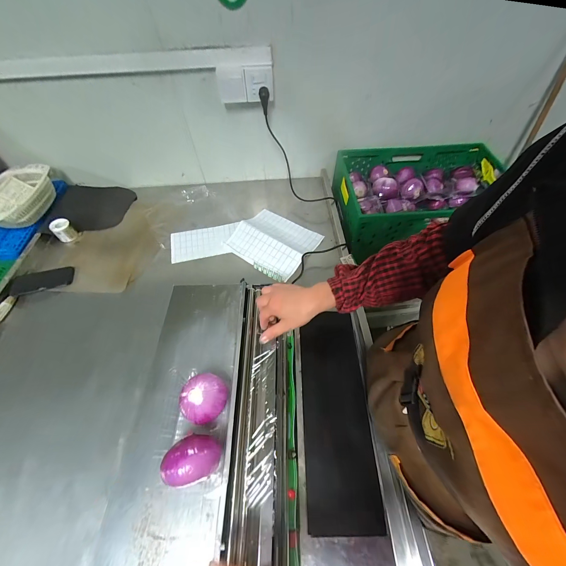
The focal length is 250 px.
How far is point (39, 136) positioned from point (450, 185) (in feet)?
5.459

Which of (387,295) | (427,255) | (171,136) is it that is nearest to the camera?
(427,255)

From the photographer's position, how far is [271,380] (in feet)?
1.509

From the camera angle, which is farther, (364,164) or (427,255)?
(364,164)

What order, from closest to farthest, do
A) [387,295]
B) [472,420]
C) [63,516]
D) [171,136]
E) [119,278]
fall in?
1. [472,420]
2. [387,295]
3. [63,516]
4. [119,278]
5. [171,136]

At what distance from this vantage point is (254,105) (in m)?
0.850

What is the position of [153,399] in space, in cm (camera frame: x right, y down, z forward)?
(-23.8, 21.4, 45.1)

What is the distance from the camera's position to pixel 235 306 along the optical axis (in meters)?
0.548

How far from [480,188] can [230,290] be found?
3.662 feet

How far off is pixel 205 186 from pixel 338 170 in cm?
57.4

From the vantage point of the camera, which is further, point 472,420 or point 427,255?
point 427,255

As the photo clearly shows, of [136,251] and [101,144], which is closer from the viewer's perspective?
[136,251]

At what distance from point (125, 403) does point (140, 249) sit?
48.2 cm

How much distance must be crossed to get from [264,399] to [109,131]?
116.1 cm

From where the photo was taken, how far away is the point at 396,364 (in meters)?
0.406

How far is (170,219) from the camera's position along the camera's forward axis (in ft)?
3.066

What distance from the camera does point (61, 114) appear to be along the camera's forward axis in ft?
2.928

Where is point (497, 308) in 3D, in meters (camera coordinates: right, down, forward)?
(0.166, 0.020, 0.190)

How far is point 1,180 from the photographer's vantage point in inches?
35.71

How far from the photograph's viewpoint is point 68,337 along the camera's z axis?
0.723 metres

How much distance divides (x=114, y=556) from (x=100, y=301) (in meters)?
0.631

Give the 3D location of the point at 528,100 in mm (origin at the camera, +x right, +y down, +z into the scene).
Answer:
(924, -686, 924)

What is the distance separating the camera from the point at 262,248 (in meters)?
0.836
